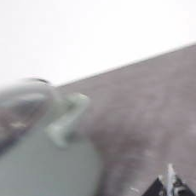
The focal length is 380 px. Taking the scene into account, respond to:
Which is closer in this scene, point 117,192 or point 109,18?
point 117,192

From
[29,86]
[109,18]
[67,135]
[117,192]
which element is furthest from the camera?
[109,18]

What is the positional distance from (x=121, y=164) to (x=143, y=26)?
1.278ft

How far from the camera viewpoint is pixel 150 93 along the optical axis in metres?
0.673

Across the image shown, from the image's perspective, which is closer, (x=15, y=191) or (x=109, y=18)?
(x=15, y=191)

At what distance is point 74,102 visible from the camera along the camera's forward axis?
453 millimetres

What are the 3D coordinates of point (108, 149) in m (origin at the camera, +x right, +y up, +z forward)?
(0.015, -0.076, 0.570)

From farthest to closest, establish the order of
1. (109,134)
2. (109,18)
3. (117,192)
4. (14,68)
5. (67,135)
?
(14,68), (109,18), (109,134), (117,192), (67,135)

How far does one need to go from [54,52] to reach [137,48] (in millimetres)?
206

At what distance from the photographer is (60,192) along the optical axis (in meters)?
0.403

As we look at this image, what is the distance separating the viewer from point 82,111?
1.369 feet

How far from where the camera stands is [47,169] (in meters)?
0.396

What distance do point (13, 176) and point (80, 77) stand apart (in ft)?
1.899

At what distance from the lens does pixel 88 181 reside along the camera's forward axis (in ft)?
1.430

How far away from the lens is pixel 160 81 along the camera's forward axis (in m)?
0.697

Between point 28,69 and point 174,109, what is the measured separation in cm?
50.7

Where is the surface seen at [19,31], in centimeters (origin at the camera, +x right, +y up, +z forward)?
(-17.4, 15.3, 93.7)

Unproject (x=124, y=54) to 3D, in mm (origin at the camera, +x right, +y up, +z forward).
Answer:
(60, 97, 867)

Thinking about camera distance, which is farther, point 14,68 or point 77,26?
point 14,68

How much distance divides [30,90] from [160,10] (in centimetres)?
37.5

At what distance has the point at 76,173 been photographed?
423 millimetres

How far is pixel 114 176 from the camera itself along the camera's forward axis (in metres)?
0.498

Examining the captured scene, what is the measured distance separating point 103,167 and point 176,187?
0.422 meters
